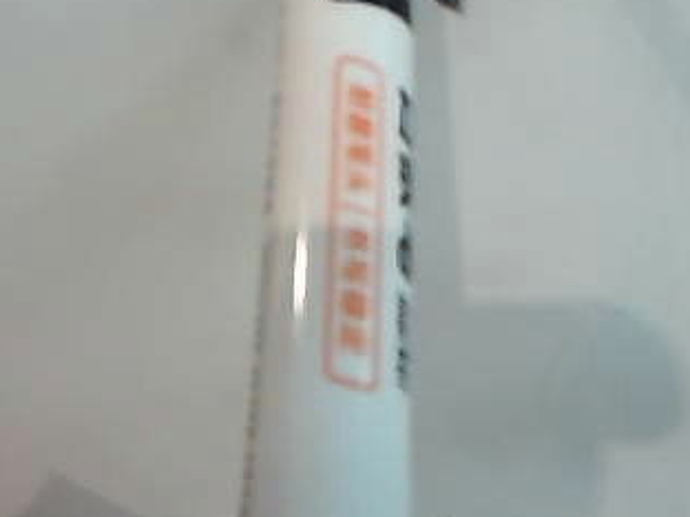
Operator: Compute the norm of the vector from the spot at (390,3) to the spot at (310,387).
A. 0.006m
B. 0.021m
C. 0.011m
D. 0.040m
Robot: D.
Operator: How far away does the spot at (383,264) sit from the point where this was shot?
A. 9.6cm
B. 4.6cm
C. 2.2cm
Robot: A.
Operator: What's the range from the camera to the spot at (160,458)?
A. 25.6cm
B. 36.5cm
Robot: B.
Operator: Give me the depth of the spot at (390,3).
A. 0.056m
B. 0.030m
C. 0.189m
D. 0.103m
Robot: D.
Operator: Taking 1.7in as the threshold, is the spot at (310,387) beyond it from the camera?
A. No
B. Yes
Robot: B.
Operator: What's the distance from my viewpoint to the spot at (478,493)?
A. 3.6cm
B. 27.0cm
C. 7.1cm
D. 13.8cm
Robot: B.
